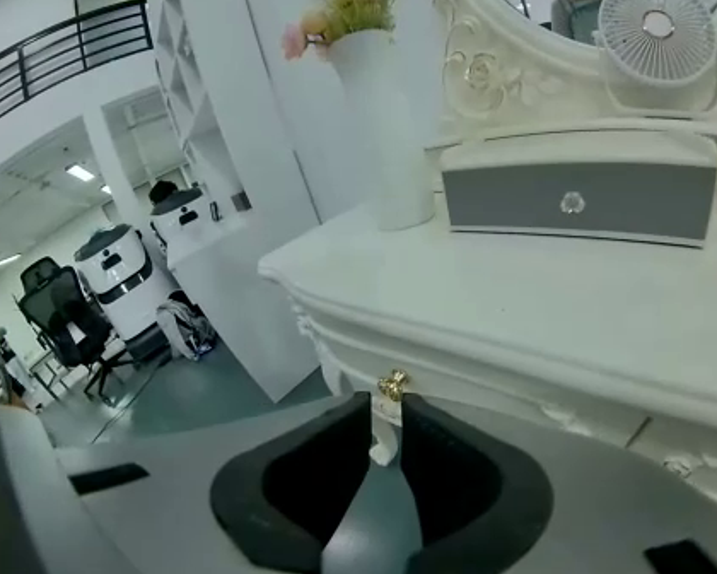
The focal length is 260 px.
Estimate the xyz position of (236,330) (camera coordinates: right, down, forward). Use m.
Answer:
(-0.488, 0.176, 0.989)

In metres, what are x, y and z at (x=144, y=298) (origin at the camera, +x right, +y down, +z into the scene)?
(-1.759, 0.112, 1.814)

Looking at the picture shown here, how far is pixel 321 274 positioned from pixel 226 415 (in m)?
1.30

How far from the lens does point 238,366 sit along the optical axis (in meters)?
1.49

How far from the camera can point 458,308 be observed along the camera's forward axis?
0.17 meters

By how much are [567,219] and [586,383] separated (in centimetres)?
14.4

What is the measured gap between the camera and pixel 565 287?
145 mm

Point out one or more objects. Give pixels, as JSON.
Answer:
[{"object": "gold knob", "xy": [393, 385]}]

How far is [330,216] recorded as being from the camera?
1014mm

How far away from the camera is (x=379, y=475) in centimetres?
73.6

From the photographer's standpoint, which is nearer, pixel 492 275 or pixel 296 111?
pixel 492 275

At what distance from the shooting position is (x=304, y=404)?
1086 mm

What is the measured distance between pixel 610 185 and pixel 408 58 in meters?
0.49

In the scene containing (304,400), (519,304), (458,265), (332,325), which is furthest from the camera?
(304,400)

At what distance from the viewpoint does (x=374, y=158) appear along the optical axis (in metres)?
0.29

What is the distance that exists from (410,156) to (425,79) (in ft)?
0.98

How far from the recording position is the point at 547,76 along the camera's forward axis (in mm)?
263

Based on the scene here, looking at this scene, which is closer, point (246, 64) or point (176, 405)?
point (246, 64)
